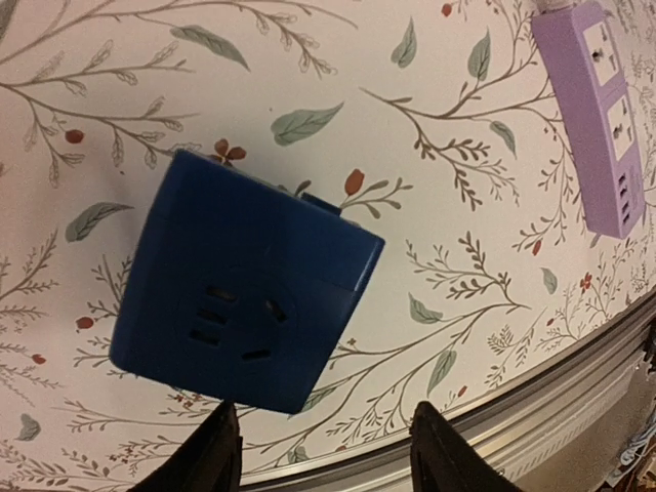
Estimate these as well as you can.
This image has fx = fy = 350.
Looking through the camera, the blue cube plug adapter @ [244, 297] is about nine centimetres away.
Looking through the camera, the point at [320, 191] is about fourteen centimetres away.
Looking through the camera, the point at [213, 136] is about twelve centimetres away.
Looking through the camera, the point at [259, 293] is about nine centimetres away.
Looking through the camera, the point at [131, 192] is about twelve centimetres away.
